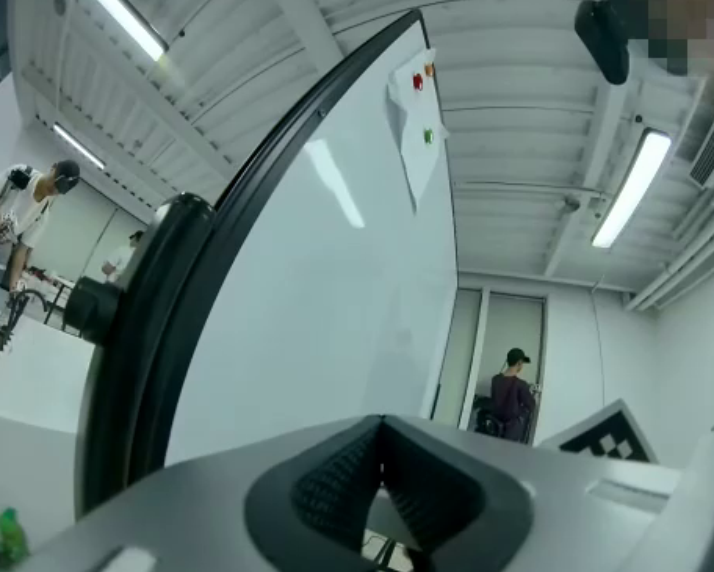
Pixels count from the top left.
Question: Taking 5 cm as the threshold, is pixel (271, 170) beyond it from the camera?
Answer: yep

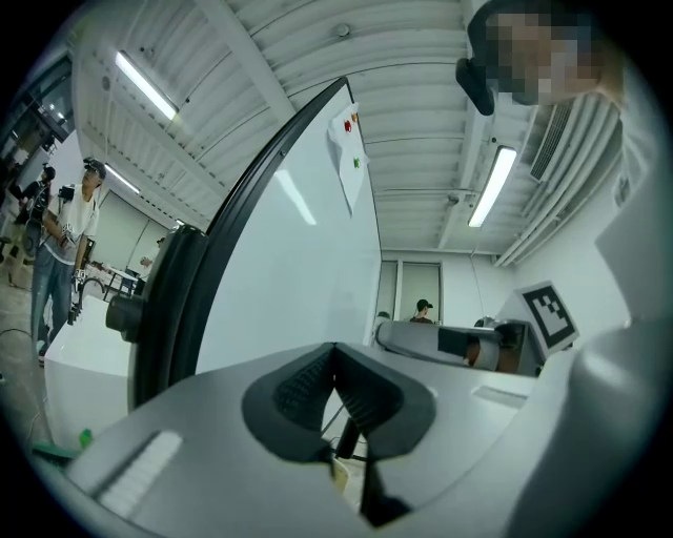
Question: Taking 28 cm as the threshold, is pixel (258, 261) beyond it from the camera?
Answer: nope

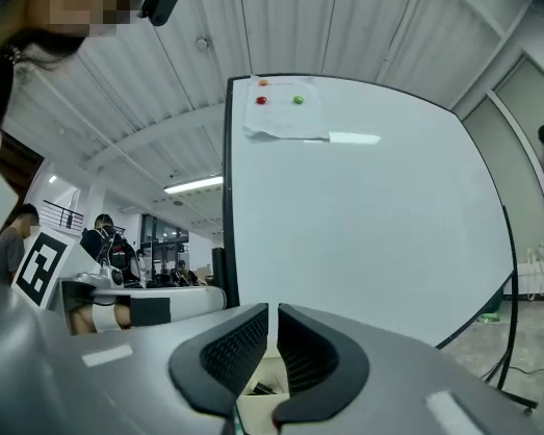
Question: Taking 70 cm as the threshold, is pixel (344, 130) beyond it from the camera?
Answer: nope

